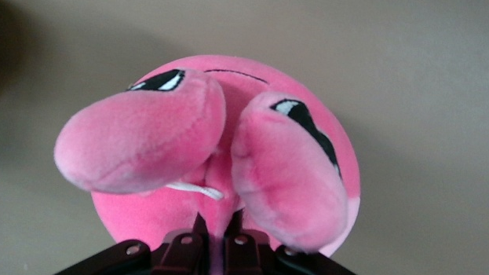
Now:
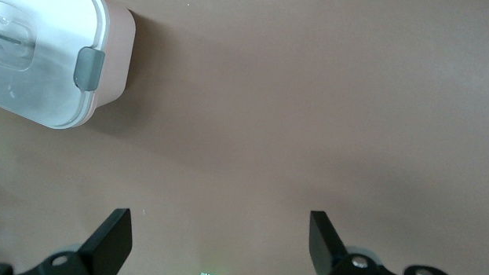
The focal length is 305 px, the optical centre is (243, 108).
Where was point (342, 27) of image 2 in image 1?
[297, 43]
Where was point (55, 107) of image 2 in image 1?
out of view
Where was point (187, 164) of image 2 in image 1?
[85, 209]
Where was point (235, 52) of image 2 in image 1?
[148, 65]
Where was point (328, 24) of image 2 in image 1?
[278, 37]
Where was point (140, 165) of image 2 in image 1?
[17, 208]
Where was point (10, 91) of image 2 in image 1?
out of view
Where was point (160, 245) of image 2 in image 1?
out of view
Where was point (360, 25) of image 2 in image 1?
[321, 42]
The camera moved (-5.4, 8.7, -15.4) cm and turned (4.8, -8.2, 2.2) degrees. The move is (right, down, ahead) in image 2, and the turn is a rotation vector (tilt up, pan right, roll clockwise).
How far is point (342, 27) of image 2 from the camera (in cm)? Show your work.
Match in image 1: (297, 43)
Lens distortion: small
Without the rotation = (297, 43) rotated by (-4.8, 8.2, -2.2) degrees = (340, 65)
Shift in y = 65 - 27 = 38 px
Pixels from centre = 65 - 108 = -43 px
Depth = (focal length × move down - pixels from centre × move ahead) / shift = (305 × 8.7 - (-43) × (-15.4)) / 38 = (2653.5 - 662.2) / 38 = 1991.3 / 38 = 52.4 cm
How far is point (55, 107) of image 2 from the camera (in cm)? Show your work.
Match in image 1: out of view, so can't triangulate
Depth ≈ 48.9 cm
